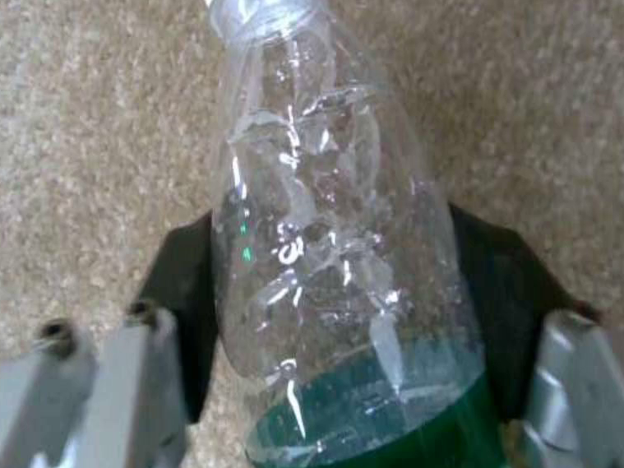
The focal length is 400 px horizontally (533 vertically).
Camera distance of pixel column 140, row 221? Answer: 13.8 centimetres.
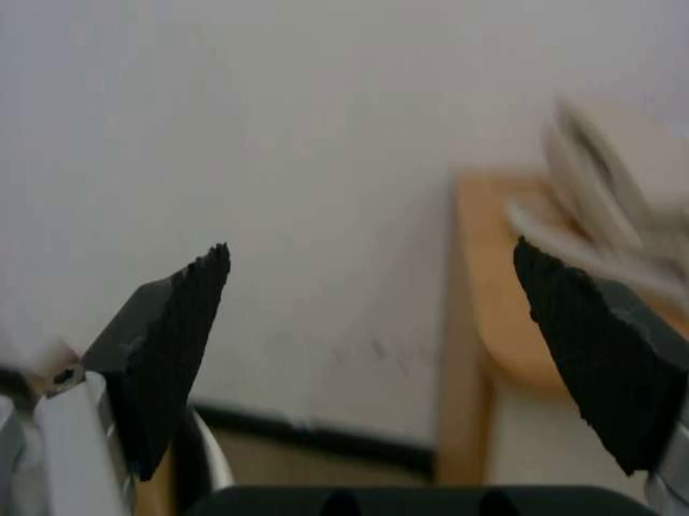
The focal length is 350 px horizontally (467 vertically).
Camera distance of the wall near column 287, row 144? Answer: 57.0 centimetres.
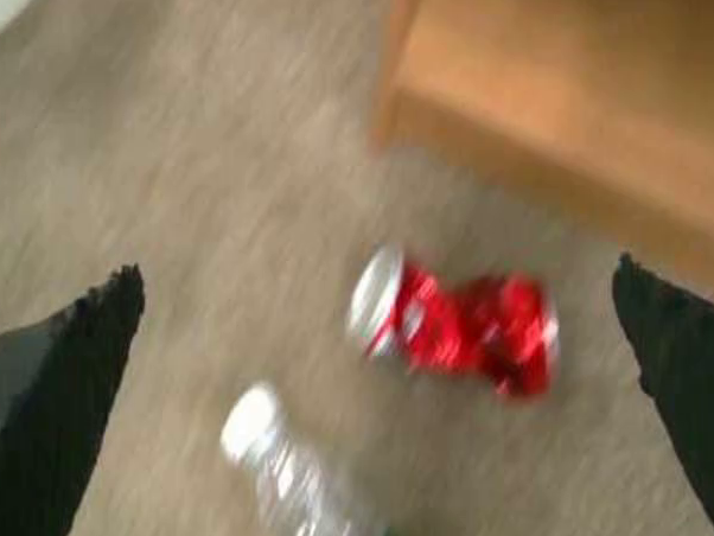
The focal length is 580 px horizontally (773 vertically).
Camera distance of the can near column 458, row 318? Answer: 39.4 centimetres.
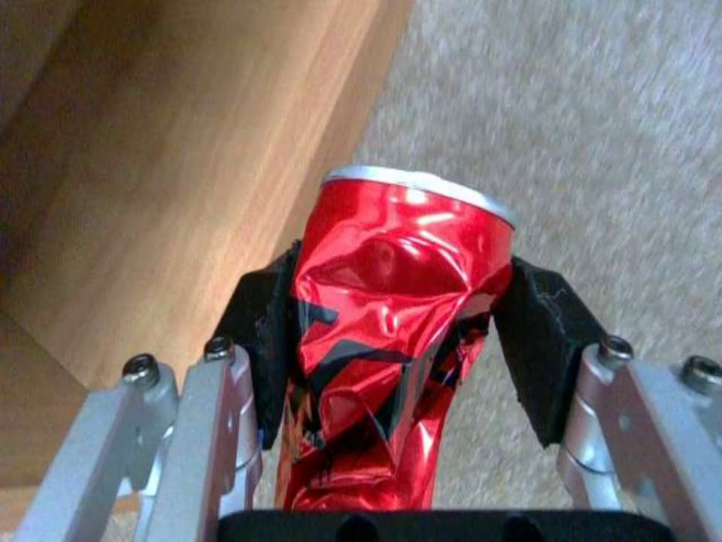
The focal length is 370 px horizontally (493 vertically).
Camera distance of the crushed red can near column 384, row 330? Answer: 9.3 centimetres.
